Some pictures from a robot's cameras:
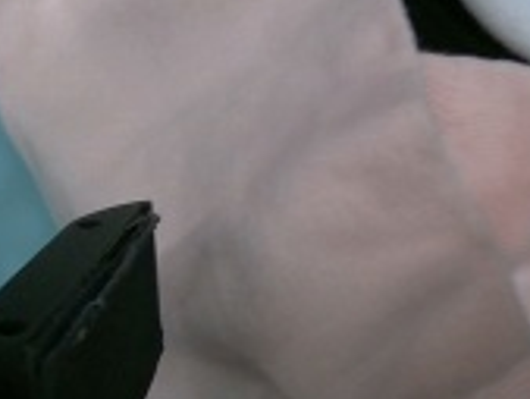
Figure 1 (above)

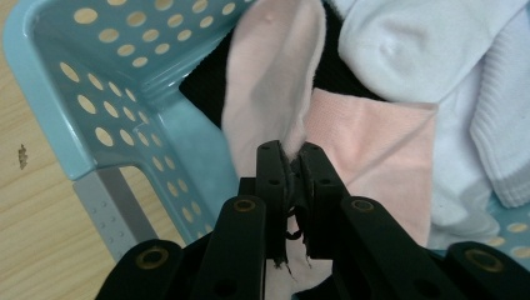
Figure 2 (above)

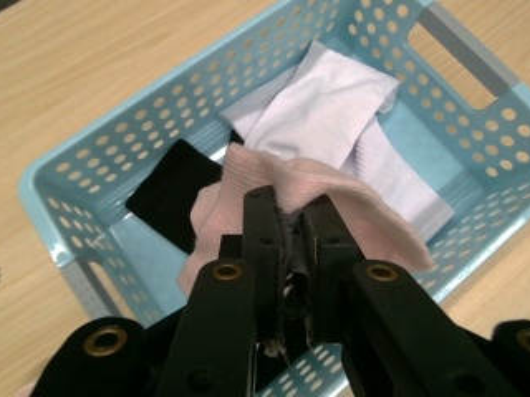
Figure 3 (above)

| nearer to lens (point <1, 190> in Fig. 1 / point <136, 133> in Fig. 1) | point <136, 133> in Fig. 1 |
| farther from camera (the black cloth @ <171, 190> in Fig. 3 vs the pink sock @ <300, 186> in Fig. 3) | black cloth |
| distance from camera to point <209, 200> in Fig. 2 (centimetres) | 17.5 |
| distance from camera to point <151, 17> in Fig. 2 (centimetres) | 13.2 |
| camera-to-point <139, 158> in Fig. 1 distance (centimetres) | 12.3 |
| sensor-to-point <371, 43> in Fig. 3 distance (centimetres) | 31.1 |
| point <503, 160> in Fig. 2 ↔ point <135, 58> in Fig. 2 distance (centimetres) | 22.4 |
